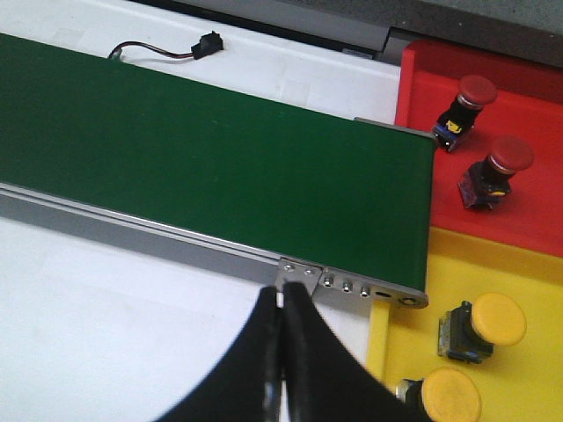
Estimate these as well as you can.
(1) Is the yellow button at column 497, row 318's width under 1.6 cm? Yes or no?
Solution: no
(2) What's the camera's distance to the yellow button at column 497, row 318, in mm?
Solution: approximately 305 mm
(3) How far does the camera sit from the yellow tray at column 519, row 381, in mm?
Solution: approximately 358 mm
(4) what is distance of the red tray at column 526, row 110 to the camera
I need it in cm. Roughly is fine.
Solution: approximately 52 cm
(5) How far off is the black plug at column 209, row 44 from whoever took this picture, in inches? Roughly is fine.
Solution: approximately 20 in
